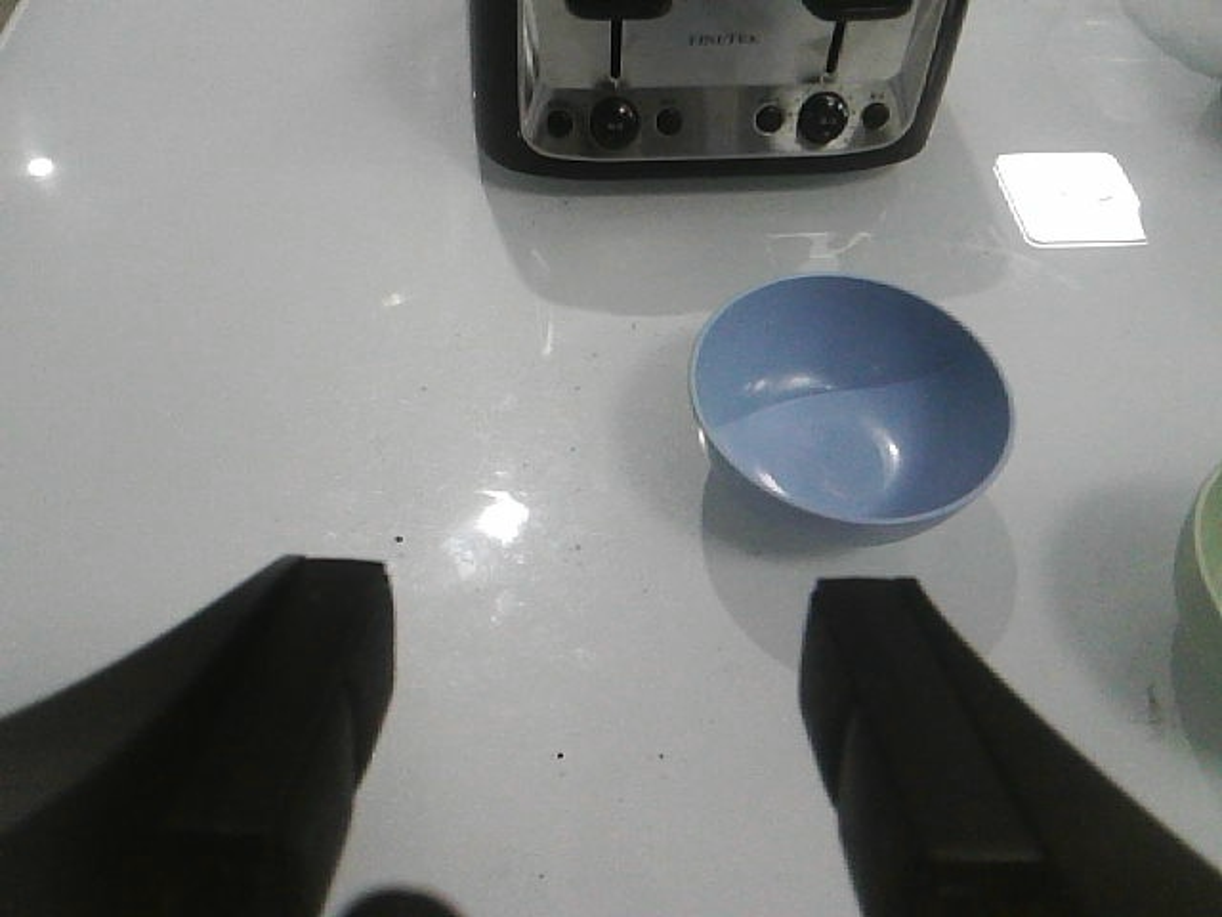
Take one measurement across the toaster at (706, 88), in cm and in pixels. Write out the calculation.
True size ≈ 25.7 cm
Opposite edges: (474, 88), (942, 88)
Size in pixels = 942 - 474 = 468 px
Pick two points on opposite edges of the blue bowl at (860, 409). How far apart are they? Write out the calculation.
True size ≈ 13.4 cm
Opposite edges: (697, 341), (1003, 460)
Size in pixels = √((1003 - 697)² + (460 - 341)²) = 328 px
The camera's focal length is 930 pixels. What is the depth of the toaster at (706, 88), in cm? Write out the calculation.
Depth = focal length × true size / size in pixels = 930 × 25.7 / 468 = 51.1 cm
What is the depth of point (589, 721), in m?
0.362
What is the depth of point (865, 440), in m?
0.445
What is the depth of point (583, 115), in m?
0.509
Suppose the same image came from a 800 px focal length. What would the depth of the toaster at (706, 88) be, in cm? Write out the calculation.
Depth = focal length × true size / size in pixels = 800 × 25.7 / 468 = 43.9 cm
